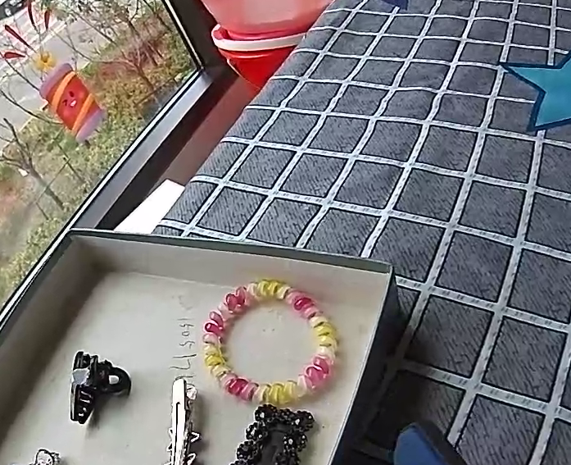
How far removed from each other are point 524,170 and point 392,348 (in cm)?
14.4

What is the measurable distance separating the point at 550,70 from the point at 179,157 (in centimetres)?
96.3

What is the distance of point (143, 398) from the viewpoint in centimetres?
24.2

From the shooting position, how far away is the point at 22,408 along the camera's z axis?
10.12 inches

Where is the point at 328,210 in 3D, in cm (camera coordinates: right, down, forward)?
(2.7, -1.4, 30.7)

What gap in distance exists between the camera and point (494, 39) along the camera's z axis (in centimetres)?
38.9

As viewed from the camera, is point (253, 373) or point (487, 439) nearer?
point (487, 439)

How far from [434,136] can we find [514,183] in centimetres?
6.6

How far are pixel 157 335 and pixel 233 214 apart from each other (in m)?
0.096

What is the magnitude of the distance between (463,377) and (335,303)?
0.075 metres

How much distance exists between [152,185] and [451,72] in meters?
0.862

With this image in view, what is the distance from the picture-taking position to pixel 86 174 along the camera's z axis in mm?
1054

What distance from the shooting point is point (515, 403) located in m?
0.197

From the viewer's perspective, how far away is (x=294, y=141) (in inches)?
14.14

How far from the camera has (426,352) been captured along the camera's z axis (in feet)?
0.744

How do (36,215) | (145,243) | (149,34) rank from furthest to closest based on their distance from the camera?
(149,34) → (36,215) → (145,243)

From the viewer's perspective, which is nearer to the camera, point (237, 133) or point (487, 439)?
point (487, 439)

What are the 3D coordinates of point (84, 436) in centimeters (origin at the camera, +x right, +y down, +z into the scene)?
(-10.3, 10.7, 23.4)

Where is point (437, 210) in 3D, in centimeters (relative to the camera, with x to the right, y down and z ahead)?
(8.9, -1.4, 28.3)

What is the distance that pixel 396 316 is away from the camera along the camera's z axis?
23.5 cm

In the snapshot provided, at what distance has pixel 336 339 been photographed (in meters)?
0.237

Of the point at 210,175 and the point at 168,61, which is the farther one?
the point at 168,61

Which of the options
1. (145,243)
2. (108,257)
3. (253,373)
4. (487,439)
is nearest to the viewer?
(487,439)
